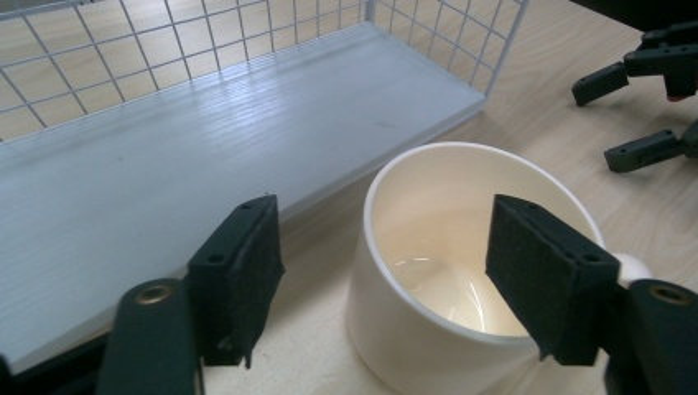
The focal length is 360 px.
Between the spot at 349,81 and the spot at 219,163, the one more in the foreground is the spot at 219,163.
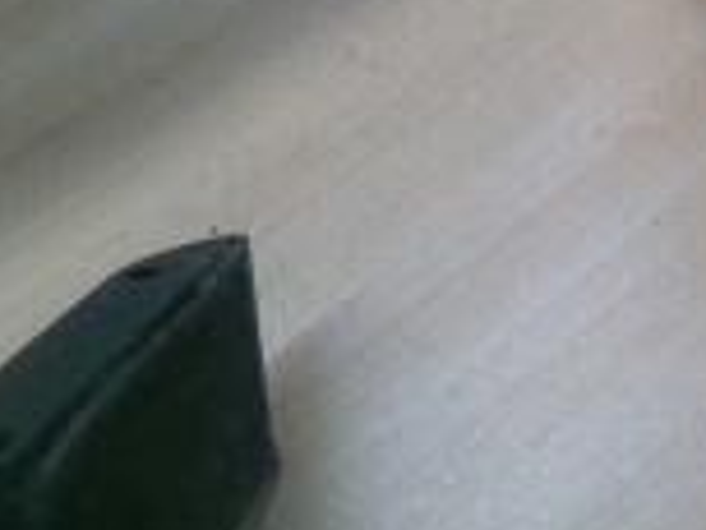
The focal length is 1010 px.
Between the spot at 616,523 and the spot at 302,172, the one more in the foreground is the spot at 616,523.
